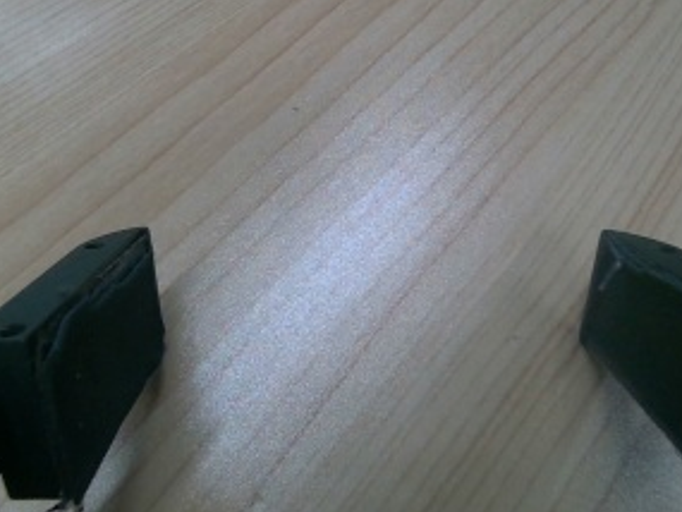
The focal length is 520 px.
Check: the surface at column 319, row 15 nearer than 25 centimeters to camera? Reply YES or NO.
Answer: YES.
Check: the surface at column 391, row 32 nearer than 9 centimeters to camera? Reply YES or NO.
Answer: NO.
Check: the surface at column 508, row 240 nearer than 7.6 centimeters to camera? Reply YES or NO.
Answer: NO.
